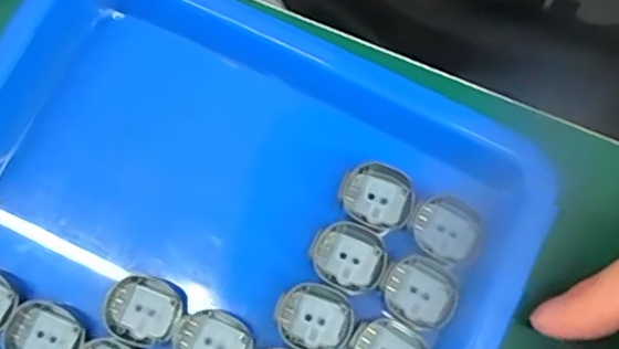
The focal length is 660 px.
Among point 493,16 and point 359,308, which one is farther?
point 493,16

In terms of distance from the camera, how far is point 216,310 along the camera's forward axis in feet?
0.824

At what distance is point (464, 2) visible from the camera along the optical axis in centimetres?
37.2

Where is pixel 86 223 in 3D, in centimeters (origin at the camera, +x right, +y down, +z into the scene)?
(-8.9, 2.0, 26.5)

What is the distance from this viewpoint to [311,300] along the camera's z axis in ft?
0.819

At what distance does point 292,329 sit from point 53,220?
10.5cm

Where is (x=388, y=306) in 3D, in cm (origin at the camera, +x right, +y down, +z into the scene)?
(3.0, 5.0, 24.9)

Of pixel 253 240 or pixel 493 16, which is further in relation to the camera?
pixel 493 16

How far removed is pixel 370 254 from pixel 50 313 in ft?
0.405

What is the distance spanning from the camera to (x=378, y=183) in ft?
0.853

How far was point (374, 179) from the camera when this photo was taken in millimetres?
260

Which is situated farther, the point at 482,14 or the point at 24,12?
the point at 482,14

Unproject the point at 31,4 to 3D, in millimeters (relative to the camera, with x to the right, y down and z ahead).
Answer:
(-109, -67, 260)

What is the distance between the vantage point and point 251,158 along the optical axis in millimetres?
273

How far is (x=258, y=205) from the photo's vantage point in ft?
0.879

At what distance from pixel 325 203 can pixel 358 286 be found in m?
0.036

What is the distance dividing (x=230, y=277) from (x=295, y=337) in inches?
1.36

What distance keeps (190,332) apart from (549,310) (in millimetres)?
131

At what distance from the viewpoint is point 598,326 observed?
0.224m

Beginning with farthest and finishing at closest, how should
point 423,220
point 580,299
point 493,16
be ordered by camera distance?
point 493,16 → point 423,220 → point 580,299

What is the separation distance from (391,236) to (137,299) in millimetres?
100

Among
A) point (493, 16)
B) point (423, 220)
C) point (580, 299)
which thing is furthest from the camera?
point (493, 16)

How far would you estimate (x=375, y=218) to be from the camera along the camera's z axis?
25.8cm
